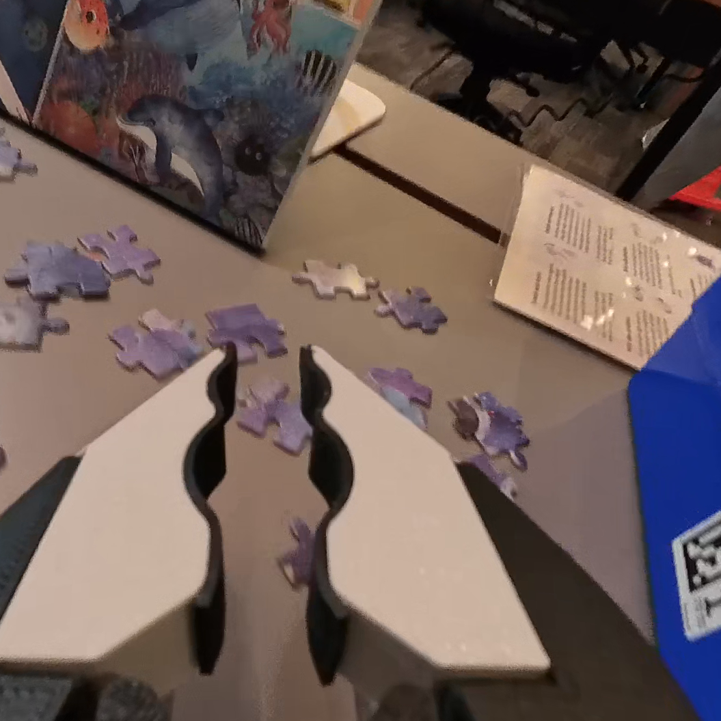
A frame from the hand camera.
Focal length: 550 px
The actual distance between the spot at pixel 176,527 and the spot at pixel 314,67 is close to twenty-six centimetres.
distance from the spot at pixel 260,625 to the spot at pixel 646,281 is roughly thirty-eight centimetres
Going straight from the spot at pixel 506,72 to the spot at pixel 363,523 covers two hundred twenty-six centimetres.
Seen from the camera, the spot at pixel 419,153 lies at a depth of forty-six centimetres.
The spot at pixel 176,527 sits eight centimetres from the camera.
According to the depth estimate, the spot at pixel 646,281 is forty-three centimetres from the camera.
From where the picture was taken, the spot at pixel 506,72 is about two hundred six centimetres away.
